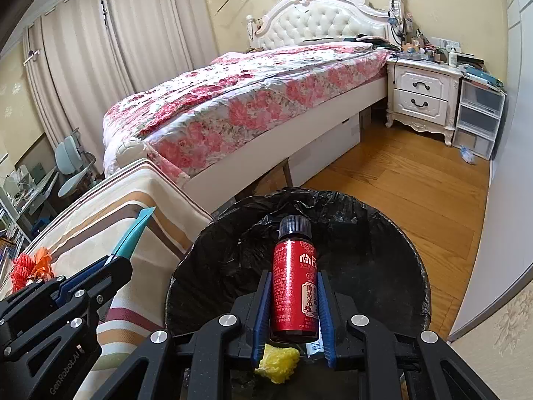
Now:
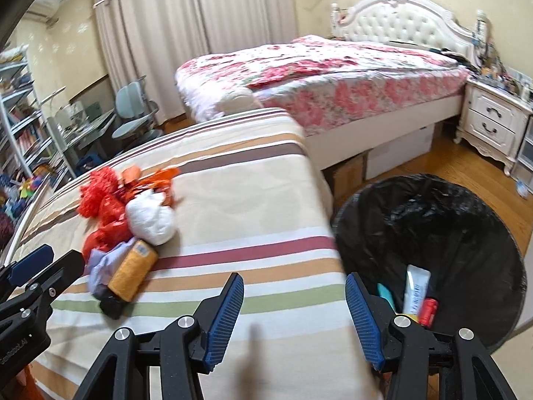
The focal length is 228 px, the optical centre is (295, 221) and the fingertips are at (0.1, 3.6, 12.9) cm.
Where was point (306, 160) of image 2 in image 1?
[134, 222]
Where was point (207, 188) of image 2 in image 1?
[71, 266]
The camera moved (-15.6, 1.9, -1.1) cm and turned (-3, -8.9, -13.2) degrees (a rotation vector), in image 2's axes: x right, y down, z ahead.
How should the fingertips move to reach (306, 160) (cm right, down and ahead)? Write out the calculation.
Match in image 1: (134, 222)
Lens distortion: too large to triangulate
Estimated depth ≈ 24.8 cm
Right of the camera ≈ 1.2 cm
Down from the camera ≈ -6.8 cm
From the fingertips = (right, down, depth) - fingertips = (1.2, -6.8, 24.8) - (0.1, 3.6, 12.9) = (1.1, -10.4, 11.9) cm
Is that point where the fingertips would close? no
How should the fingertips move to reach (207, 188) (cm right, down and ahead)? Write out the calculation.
Match in image 1: (71, 266)
Lens distortion: too large to triangulate
Estimated depth ≈ 22.3 cm
Right of the camera ≈ -9.1 cm
Down from the camera ≈ -3.4 cm
From the fingertips = (right, down, depth) - fingertips = (-9.1, -3.4, 22.3) - (0.1, 3.6, 12.9) = (-9.2, -7.0, 9.4) cm
Is that point where the fingertips would close? no
